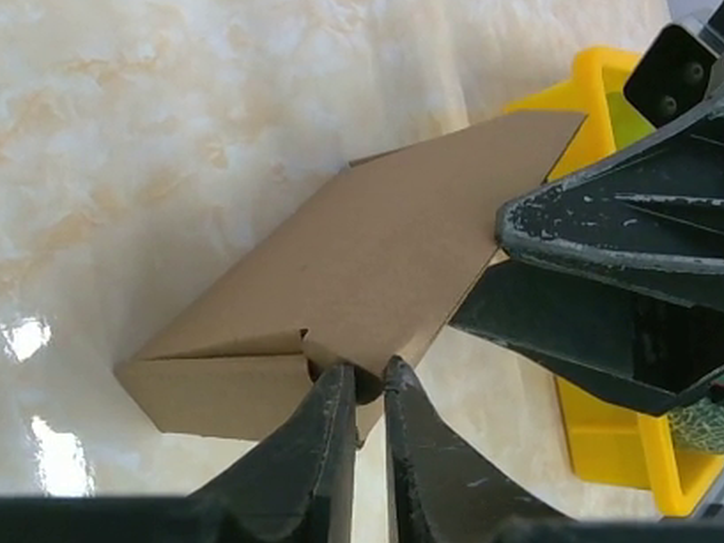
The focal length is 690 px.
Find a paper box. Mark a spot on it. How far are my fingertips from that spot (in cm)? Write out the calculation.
Where the fingertips would meet: at (367, 382), depth ≈ 14.9 cm
Paper box: at (354, 266), depth ≈ 18.6 cm
Ahead = object depth − fingertip depth = 18.6 − 14.9 = 3.7 cm
Right of the fingertips ≈ -0.3 cm
Down from the fingertips ≈ -2.6 cm
Total distance = √(ahead² + right² + down²) = √(3.7² + (-0.3)² + (-2.6)²) = 4.5 cm
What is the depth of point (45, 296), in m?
0.192
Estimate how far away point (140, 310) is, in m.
0.213
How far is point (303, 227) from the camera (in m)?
0.240
